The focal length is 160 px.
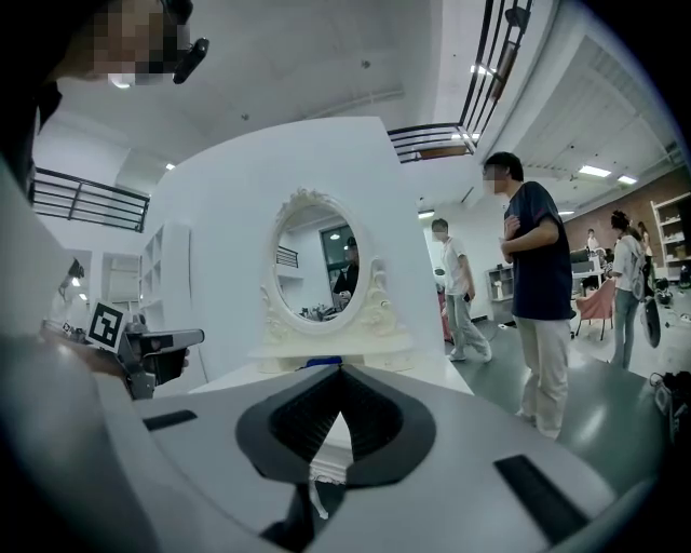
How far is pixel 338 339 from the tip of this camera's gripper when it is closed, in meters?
0.609

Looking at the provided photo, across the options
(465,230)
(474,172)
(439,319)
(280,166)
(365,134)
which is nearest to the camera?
(439,319)

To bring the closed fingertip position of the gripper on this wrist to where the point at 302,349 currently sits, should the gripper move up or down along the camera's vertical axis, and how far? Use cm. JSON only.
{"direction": "down", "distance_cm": 22.8}

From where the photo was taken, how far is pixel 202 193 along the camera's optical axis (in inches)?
43.63

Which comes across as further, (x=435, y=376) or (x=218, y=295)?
(x=218, y=295)

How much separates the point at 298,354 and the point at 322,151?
3.408 feet

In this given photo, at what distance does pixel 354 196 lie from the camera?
0.702 meters

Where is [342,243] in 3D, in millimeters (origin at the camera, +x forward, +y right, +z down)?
(740, 7, -193)

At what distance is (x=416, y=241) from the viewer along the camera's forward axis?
2.076ft

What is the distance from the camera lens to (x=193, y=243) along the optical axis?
1102 mm

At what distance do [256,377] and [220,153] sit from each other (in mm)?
1863

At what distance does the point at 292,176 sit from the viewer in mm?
803

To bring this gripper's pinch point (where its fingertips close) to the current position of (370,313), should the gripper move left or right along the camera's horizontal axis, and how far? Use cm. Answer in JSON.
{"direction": "right", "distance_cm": 12.8}

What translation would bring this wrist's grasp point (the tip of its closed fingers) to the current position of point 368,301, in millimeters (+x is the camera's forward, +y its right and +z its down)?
(552, 120, 16)

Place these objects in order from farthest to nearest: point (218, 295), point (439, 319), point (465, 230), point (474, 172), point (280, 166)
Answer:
point (465, 230), point (474, 172), point (218, 295), point (280, 166), point (439, 319)

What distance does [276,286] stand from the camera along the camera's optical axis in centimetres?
80.6

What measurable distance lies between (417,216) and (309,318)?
67.8 centimetres

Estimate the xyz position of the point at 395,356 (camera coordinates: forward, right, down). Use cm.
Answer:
(50.4, 18.2, 24.0)

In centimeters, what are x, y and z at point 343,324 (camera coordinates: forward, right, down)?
(68.4, 1.2, 16.8)

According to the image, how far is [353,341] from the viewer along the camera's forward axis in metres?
0.662

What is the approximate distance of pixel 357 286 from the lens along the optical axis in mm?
676

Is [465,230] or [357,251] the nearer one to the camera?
[357,251]

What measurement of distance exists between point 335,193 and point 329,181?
0.082 metres

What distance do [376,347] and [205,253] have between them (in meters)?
1.350

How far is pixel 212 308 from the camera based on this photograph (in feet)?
3.269

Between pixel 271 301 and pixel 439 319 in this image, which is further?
pixel 271 301

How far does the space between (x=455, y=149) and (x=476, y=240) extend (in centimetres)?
191.2
